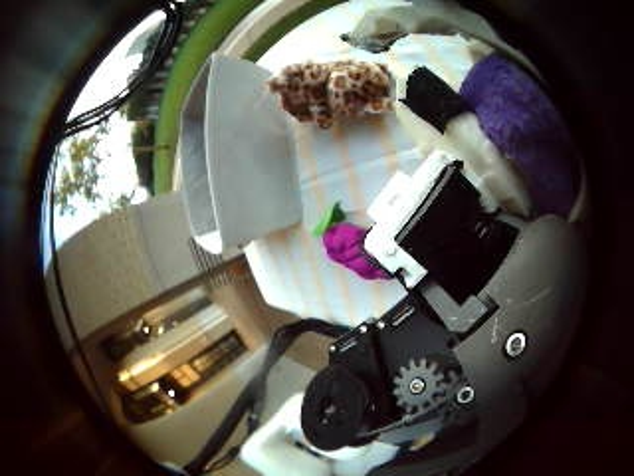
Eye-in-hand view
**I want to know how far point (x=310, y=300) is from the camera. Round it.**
0.36 metres.

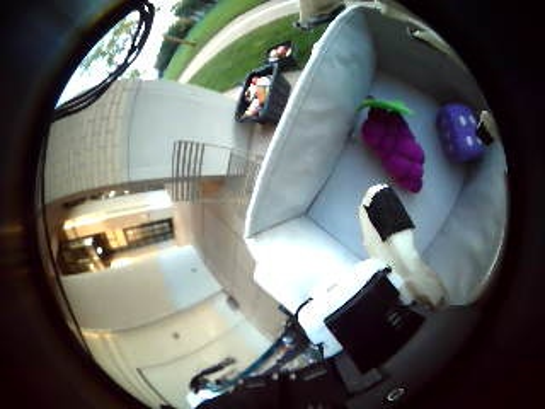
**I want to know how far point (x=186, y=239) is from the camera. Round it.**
4.11 metres.

